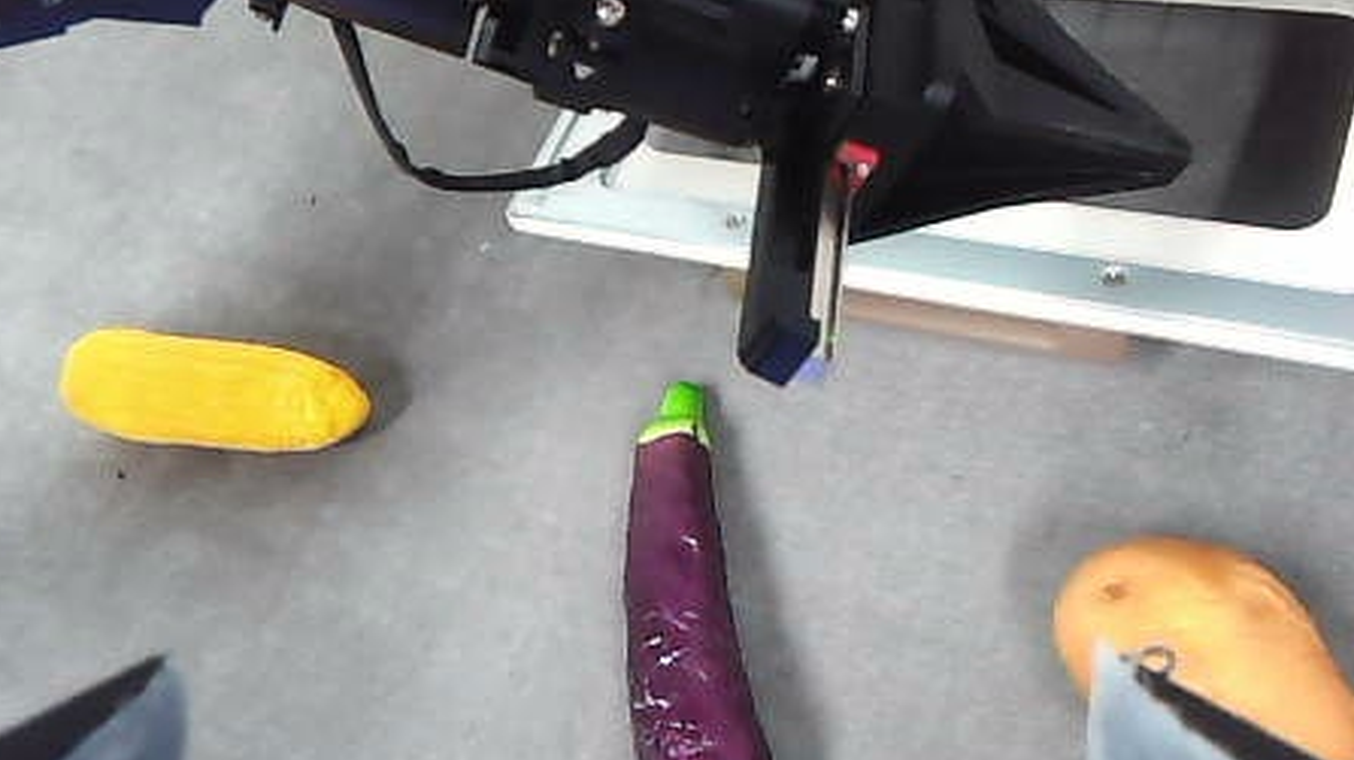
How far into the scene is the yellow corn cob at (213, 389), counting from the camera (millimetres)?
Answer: The camera is 507 millimetres from the yellow corn cob at (213, 389).
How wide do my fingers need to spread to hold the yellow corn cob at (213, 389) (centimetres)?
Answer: Somewhere near 4.0 centimetres.
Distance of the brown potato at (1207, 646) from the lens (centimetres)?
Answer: The brown potato at (1207, 646) sits about 35.4 centimetres away.
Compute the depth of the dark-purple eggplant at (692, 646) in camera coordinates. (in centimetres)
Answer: Estimated at 41.4 centimetres.
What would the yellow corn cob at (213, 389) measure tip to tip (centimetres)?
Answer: 12.7 centimetres.
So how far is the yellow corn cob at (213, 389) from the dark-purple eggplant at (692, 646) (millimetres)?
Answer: roughly 214 millimetres
